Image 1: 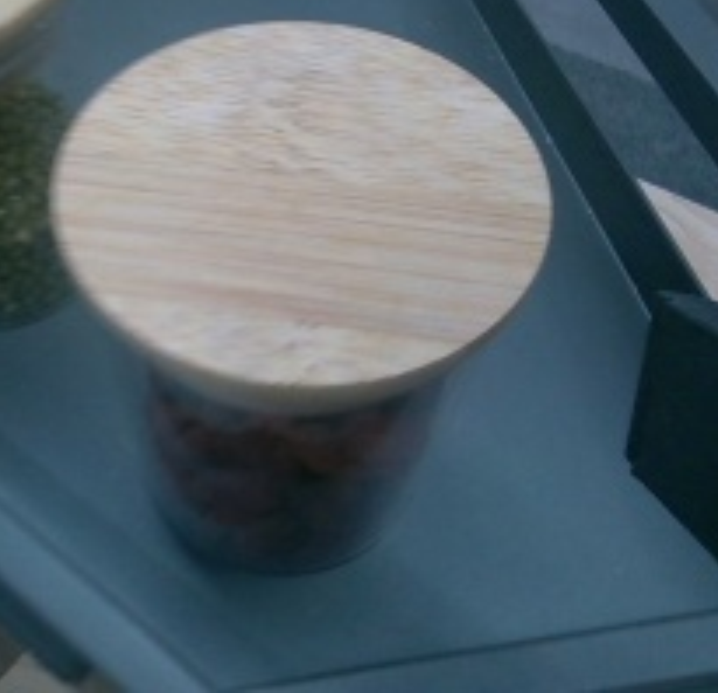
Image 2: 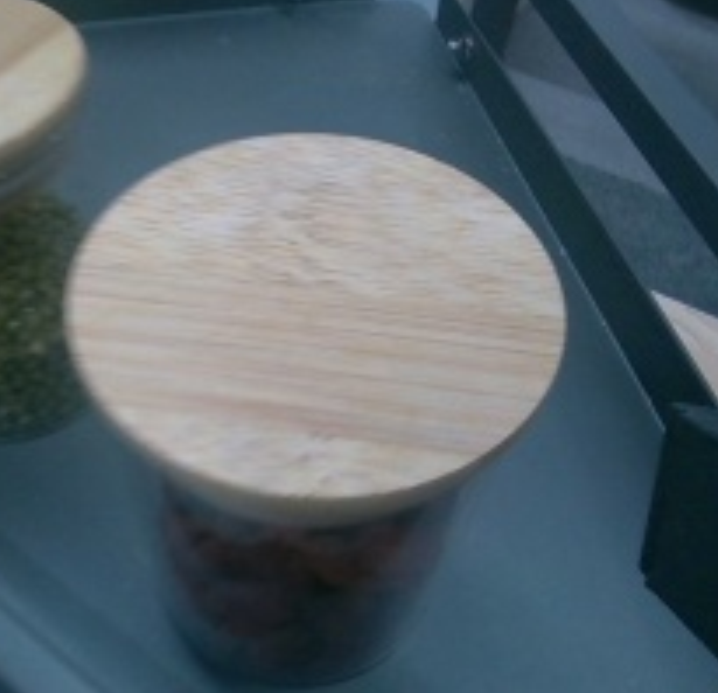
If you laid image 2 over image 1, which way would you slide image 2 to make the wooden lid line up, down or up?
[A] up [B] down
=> [A] up
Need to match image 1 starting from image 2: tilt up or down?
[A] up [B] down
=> [B] down
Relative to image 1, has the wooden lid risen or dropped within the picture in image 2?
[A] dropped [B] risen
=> [A] dropped
